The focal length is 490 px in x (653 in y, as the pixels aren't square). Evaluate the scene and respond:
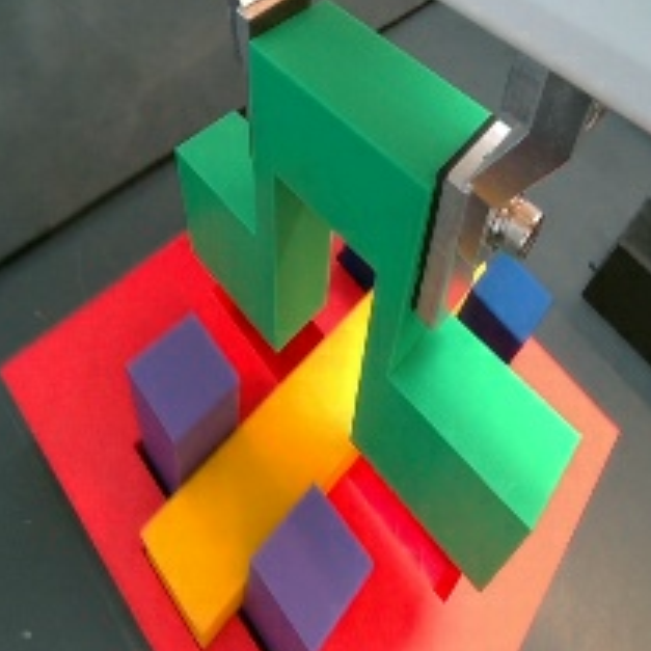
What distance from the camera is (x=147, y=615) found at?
193 millimetres

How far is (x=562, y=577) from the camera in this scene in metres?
0.288

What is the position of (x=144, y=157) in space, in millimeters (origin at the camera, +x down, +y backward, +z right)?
(-93, -354, -133)

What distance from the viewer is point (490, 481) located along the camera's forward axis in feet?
0.449

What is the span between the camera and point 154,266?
263 millimetres

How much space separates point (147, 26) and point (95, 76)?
48 millimetres

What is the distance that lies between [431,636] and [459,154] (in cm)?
16.3

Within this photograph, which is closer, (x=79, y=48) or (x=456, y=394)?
(x=456, y=394)

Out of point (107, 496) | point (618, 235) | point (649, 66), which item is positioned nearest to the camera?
point (649, 66)

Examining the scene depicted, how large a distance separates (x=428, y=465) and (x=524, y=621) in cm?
11.0

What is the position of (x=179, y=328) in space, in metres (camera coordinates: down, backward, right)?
(0.001, -0.189, -0.057)

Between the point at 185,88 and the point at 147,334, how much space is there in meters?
0.186

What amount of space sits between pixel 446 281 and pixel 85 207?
0.992 ft

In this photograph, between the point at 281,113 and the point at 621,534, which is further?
the point at 621,534

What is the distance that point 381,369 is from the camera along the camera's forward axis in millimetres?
151

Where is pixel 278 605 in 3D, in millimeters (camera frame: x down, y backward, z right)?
(66, -155, -15)

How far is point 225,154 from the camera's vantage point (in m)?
0.198

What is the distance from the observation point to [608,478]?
323mm

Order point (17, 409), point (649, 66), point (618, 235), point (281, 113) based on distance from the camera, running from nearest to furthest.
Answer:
1. point (649, 66)
2. point (281, 113)
3. point (17, 409)
4. point (618, 235)

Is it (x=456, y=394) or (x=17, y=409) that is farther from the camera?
(x=17, y=409)

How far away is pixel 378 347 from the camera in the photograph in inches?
5.79

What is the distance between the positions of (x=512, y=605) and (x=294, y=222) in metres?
0.164

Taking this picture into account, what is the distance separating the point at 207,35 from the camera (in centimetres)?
37.3
